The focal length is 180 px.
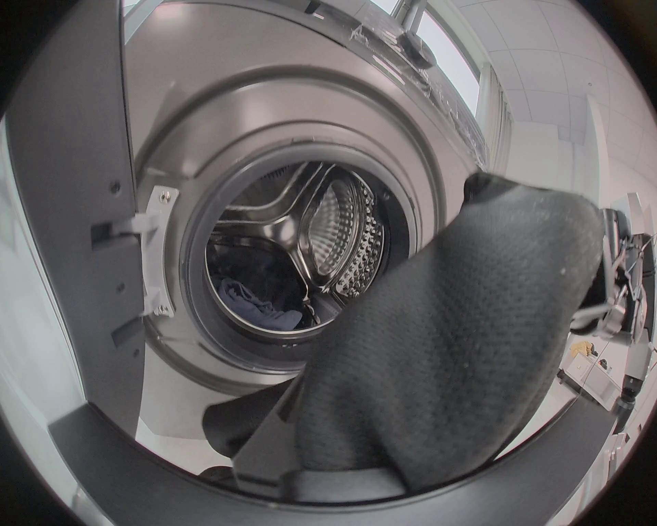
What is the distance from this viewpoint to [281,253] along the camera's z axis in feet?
1.554

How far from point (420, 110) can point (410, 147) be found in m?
0.053

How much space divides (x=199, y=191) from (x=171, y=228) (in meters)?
0.042

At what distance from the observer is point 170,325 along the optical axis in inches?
5.93

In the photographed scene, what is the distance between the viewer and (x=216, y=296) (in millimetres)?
227

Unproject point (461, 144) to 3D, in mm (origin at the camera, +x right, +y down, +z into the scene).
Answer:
(220, -194, 213)

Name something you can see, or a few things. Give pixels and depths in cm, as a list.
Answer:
- steel drum (343, 229): 54.5 cm
- blue garment (257, 311): 32.6 cm

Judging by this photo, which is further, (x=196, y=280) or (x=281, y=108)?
(x=196, y=280)

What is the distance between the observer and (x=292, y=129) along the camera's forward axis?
135mm

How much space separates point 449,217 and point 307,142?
0.268m

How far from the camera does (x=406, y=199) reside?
21.5cm

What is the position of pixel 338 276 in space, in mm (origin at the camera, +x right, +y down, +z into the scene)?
(36, 48, 587)

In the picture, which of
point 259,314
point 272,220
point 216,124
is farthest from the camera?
point 272,220

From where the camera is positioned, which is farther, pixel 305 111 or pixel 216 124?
pixel 305 111

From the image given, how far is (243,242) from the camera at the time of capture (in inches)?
16.80

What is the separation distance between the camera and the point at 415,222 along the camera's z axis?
0.242 meters

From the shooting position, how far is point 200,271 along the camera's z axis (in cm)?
14.7

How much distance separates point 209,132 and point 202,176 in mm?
38
